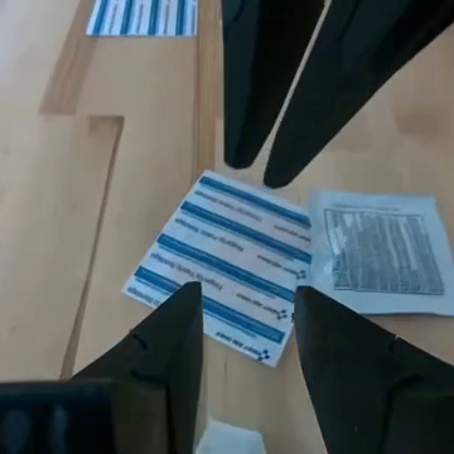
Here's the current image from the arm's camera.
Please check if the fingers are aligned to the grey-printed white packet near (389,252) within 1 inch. No
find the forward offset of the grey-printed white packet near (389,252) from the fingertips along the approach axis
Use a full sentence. The forward distance from the fingertips along the approach axis to the grey-printed white packet near (389,252) is 1.8 inches.
